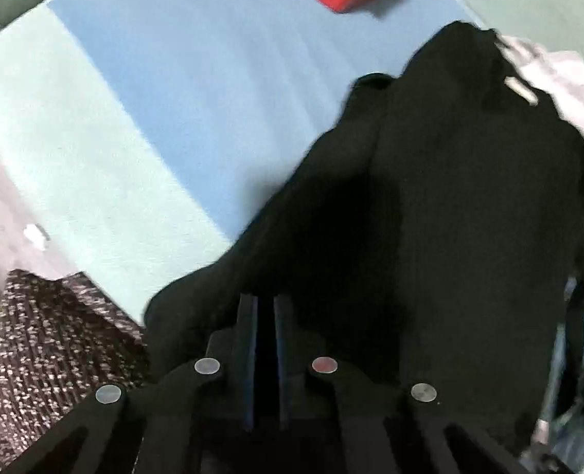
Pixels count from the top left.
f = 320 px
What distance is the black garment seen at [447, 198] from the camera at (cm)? 18.5 cm
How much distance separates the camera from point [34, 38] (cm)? 13.8 cm
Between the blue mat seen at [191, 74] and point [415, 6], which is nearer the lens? the blue mat seen at [191, 74]
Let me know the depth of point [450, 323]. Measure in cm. 16.6 cm
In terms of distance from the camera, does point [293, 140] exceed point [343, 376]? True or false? true
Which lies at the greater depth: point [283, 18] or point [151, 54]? point [283, 18]
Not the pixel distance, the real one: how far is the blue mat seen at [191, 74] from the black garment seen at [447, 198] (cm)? 18.1 cm
